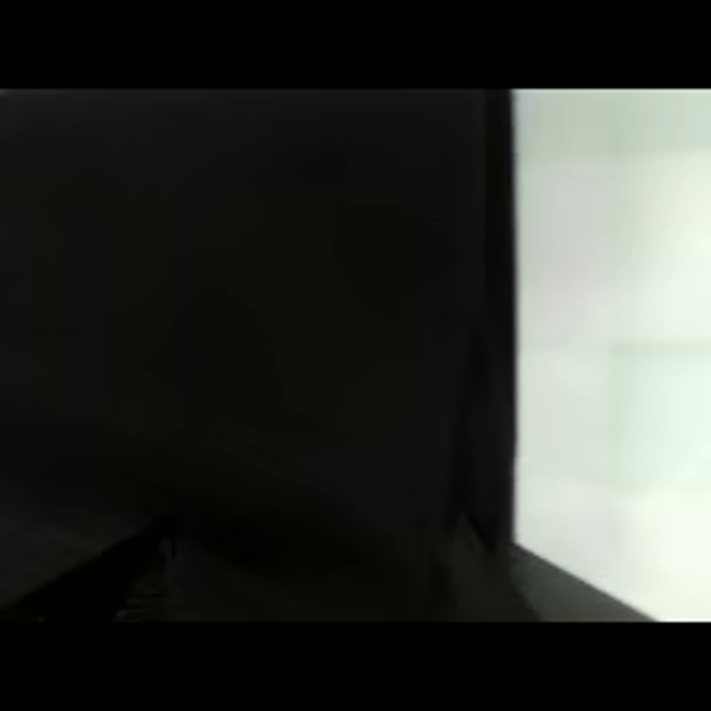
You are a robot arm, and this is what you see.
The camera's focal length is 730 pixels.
Please compute the straight-line distance between the spot at pixel (33, 595) and the spot at pixel (620, 265). Answer in millimeters. No need to be exact. Answer in a sentence.
=> The direct distance between the spot at pixel (33, 595) and the spot at pixel (620, 265) works out to 148 mm.
what depth is the spot at pixel (661, 261) at
Answer in millimeters. No need to be exact. Answer in a sentence.
=> Looking through the camera, the spot at pixel (661, 261) is about 168 mm away.
is the camera less than 200 mm away from the spot at pixel (706, 287)
(Y/N)
=> Y
Checking: how far is the spot at pixel (633, 252) from the spot at pixel (531, 245) in millimeters? No need to be exact. Answer in a sentence.
=> The estimated distance from the spot at pixel (531, 245) to the spot at pixel (633, 252) is 23 mm.
Which is closer: the spot at pixel (33, 595), the spot at pixel (633, 252)? Answer in a sentence.
=> Of the two, the spot at pixel (33, 595) and the spot at pixel (633, 252), the one nearest the camera is the spot at pixel (33, 595).
I need to know: is the spot at pixel (620, 265) over 400 mm from the camera? (Y/N)
=> N
How far is the spot at pixel (680, 477) from the spot at pixel (661, 261) in millimeters? No need to be exact. Answer in a sentence.
=> Between the spot at pixel (680, 477) and the spot at pixel (661, 261), the distance is 58 mm.
Find the distance between the spot at pixel (680, 477) and the camera. Answer in millimeters. No need to be exact. Answer in a sentence.
=> The depth at the spot at pixel (680, 477) is 189 mm.
